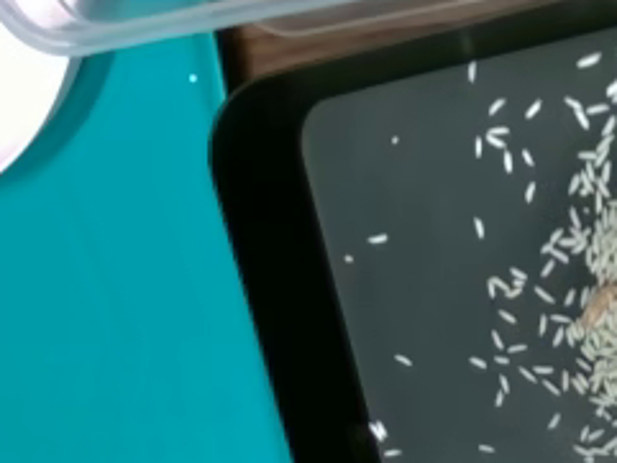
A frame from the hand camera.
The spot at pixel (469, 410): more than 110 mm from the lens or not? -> yes
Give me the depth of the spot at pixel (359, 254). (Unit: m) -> 0.278 m
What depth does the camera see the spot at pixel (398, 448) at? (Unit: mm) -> 291 mm
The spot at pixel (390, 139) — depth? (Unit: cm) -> 26.5 cm
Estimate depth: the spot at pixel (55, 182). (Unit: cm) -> 32.5 cm
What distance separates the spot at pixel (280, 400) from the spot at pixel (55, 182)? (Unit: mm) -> 126 mm
